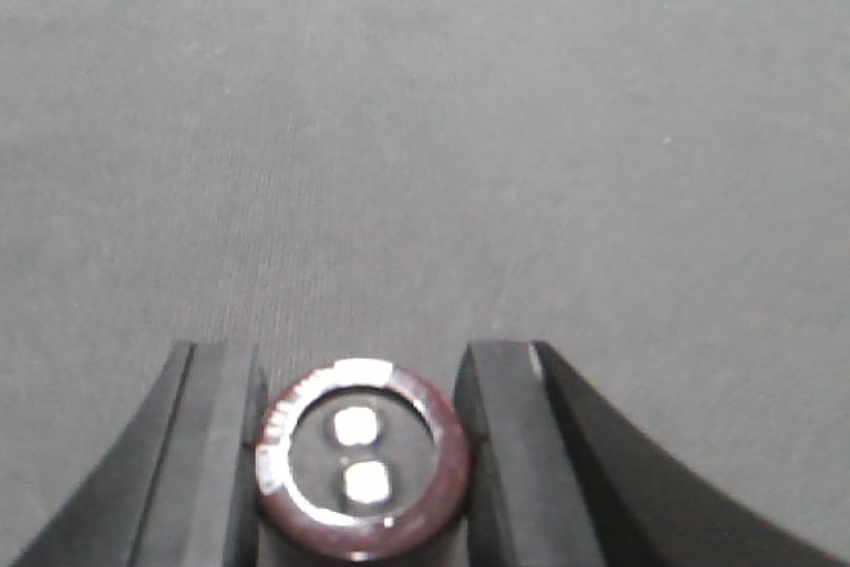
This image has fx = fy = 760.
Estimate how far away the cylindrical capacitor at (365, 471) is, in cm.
9.7
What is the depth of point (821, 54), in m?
0.500
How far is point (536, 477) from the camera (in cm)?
8.9
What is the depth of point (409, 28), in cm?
49.6
